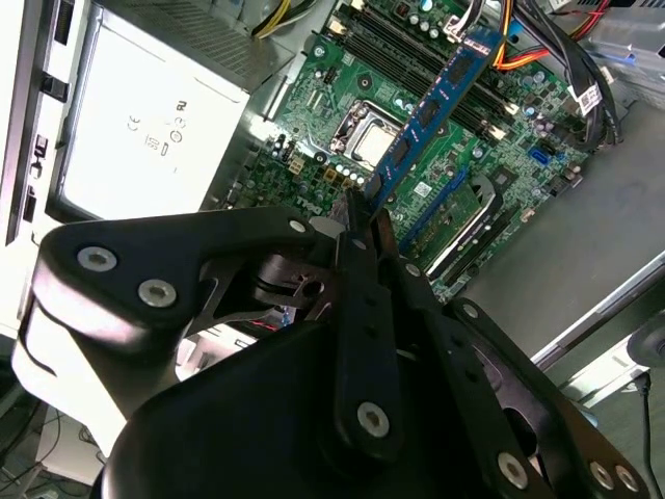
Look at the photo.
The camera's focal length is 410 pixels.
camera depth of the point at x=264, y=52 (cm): 28.6
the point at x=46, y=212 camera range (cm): 24.0
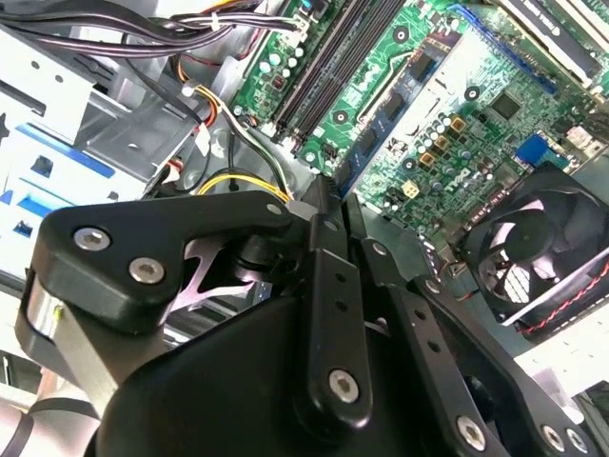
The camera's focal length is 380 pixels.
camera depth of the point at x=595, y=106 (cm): 23.7
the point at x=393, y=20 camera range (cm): 27.1
